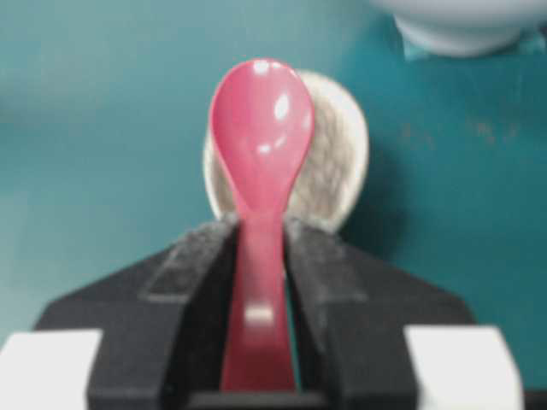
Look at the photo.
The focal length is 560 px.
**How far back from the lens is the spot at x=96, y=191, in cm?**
approximately 25.0 cm

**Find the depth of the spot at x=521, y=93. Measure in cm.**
approximately 25.1 cm

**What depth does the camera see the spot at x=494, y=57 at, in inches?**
approximately 10.4 in

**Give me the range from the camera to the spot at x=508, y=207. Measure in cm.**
approximately 22.0 cm

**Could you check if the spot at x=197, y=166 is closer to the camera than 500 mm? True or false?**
true

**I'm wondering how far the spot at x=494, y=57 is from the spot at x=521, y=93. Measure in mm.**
approximately 26 mm

